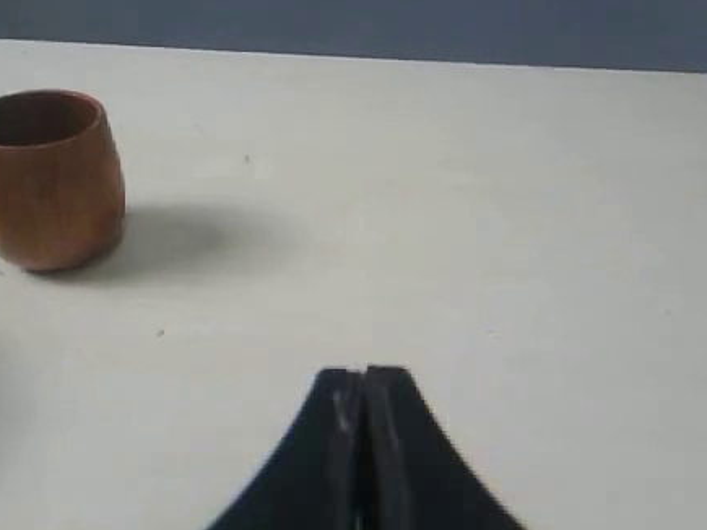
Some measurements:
| approach-axis distance from the jaw tips to the cup (millimeters) | 261 |
| fingertip-to-cup lateral offset (millimeters; use signs: + is right) | -151 |
